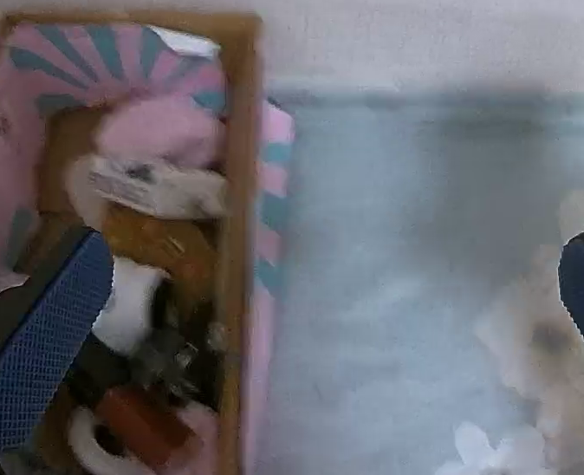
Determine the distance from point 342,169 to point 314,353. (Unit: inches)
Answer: Roughly 5.3in.
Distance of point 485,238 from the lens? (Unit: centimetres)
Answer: The depth is 36.3cm.
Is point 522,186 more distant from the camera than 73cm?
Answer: No
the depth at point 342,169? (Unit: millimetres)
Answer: I'd estimate 384mm.
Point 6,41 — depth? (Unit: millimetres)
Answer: It's 306mm away.
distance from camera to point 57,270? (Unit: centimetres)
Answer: Around 10.0cm.
